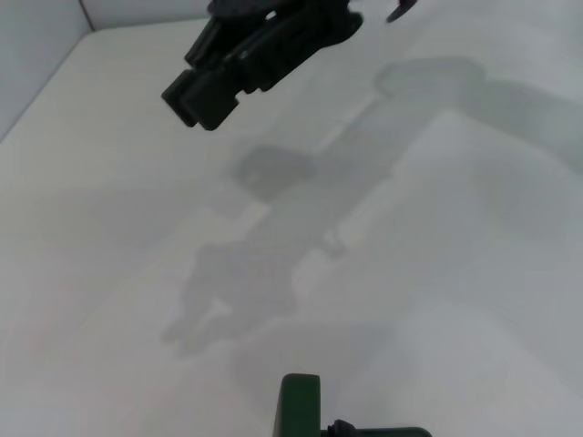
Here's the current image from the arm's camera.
**Question:** delta depth pixel (99,41) vs pixel (87,270)?
a: 0.249 m
b: 0.153 m
c: 0.057 m
d: 0.094 m
**Answer:** a

**Question:** delta depth pixel (329,220) vs pixel (488,351)?
a: 0.052 m
b: 0.085 m
c: 0.139 m
**Answer:** b

**Question:** delta depth pixel (90,233) vs pixel (304,301)?
a: 0.033 m
b: 0.080 m
c: 0.052 m
**Answer:** b

**Question:** How much distance separates the camera from pixel (563,128)?
a: 0.192 m
b: 0.390 m
**Answer:** b

**Question:** Say how far pixel (304,301) is from pixel (488,351).
a: 0.104 m
b: 0.068 m
**Answer:** a

**Question:** What distance separates pixel (563,128) from pixel (87,270)?
a: 0.215 m
b: 0.881 m
c: 0.344 m
d: 0.550 m
**Answer:** c

